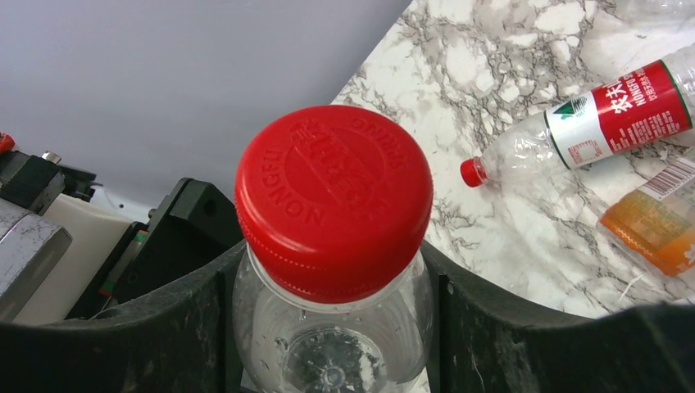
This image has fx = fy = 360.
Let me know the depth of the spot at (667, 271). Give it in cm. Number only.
25.6
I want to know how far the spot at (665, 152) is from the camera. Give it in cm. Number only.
31.0
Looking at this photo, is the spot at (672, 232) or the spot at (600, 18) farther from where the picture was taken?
spot at (600, 18)
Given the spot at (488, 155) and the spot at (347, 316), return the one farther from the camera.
spot at (488, 155)
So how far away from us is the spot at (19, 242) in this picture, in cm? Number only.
10.1
